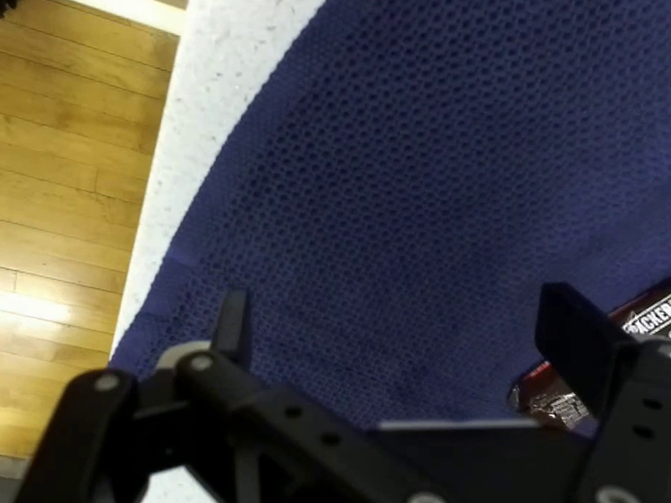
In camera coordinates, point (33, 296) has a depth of 118.5 centimeters.
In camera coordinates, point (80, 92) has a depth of 100.4 centimeters.
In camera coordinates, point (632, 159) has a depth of 25.6 centimeters.
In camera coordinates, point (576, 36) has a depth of 22.7 centimeters.
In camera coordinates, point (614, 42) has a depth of 23.0 centimeters.
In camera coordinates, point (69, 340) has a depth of 125.0 centimeters.
